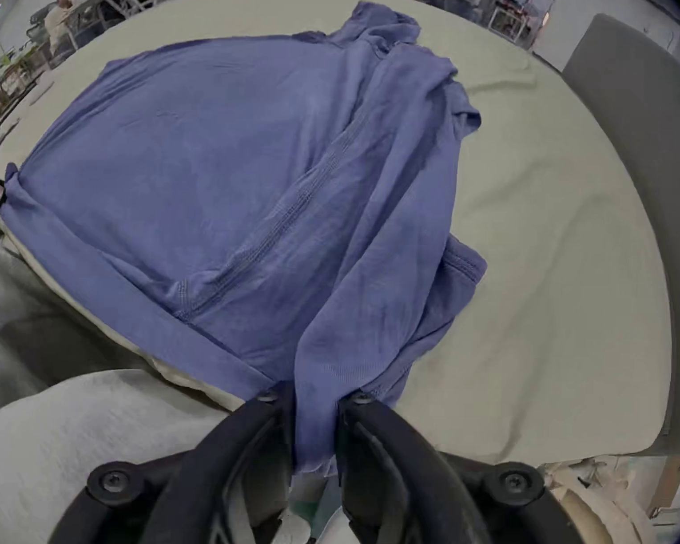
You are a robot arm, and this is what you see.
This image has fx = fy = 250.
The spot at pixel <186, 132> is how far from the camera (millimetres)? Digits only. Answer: 124
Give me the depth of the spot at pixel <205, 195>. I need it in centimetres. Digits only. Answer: 12.1
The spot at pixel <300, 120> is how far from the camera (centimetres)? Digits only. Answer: 12.6
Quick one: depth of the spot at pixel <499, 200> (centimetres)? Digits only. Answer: 18.6
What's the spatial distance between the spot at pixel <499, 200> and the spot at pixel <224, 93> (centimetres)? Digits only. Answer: 23.1
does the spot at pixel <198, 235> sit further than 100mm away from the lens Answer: Yes.
